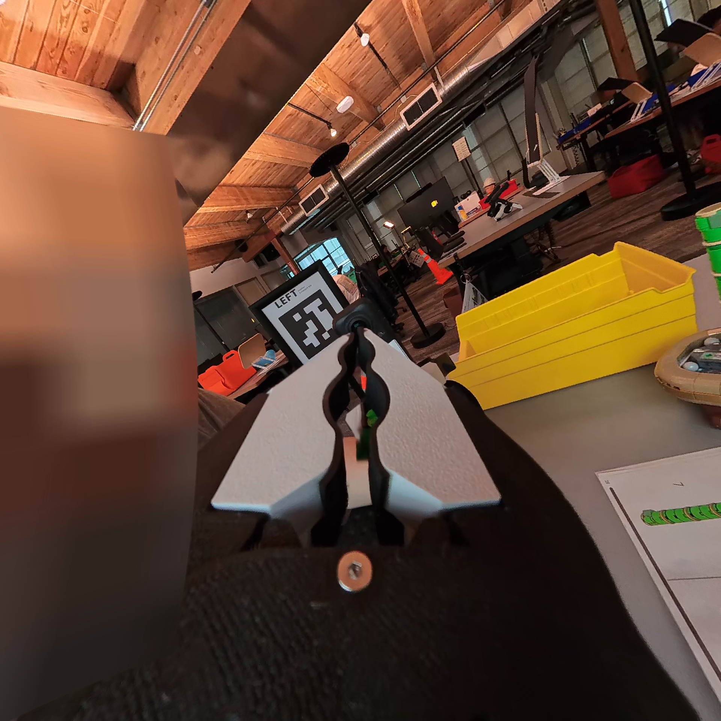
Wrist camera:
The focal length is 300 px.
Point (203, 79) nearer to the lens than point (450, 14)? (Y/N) Y.
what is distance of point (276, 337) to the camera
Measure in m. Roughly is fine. Approx. 0.9 metres.
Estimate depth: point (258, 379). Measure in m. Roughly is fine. Approx. 2.6 metres.
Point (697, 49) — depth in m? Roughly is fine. Approx. 2.2 metres.
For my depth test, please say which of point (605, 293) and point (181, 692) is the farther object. Point (605, 293).
